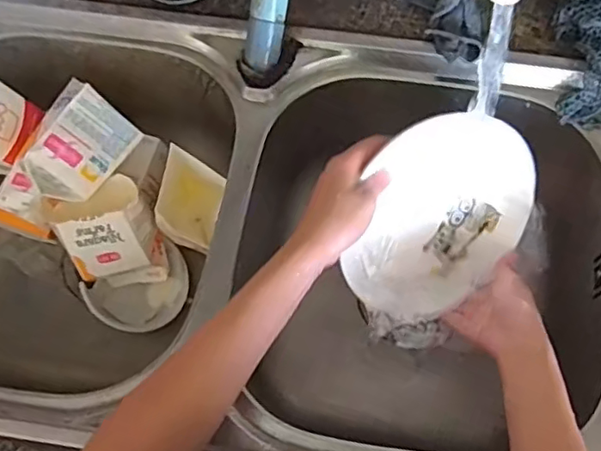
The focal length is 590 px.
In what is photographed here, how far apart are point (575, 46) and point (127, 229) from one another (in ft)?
1.51

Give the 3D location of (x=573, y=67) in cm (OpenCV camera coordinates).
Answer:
(26.3, -15.0, 55.0)

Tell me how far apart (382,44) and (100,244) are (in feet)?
1.11

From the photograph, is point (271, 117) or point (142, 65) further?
point (142, 65)

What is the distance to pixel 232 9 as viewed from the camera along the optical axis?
618 millimetres

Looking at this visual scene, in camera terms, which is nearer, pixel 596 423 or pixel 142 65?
pixel 596 423

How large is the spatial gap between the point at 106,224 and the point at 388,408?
1.121ft

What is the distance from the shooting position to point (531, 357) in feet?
1.45

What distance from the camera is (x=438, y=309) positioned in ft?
1.80

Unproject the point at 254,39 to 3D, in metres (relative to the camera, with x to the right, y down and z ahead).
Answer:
(-0.040, -0.170, 0.557)

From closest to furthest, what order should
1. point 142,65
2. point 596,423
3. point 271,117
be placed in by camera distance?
point 596,423
point 271,117
point 142,65

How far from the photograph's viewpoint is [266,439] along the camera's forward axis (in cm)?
45.1

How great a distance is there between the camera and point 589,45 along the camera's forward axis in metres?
0.54

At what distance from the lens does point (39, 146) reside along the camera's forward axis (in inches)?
22.76

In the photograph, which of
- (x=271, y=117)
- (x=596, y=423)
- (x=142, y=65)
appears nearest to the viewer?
(x=596, y=423)

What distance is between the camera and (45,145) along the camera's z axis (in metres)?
0.58

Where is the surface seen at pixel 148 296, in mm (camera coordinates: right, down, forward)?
(-163, 79, 661)

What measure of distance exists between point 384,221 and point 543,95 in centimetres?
20.2

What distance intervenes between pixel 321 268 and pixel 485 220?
8.20 inches

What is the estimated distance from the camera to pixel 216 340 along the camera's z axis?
1.301ft

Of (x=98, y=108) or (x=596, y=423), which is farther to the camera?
(x=98, y=108)

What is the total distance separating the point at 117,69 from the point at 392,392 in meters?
0.45

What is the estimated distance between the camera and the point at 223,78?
0.59 metres
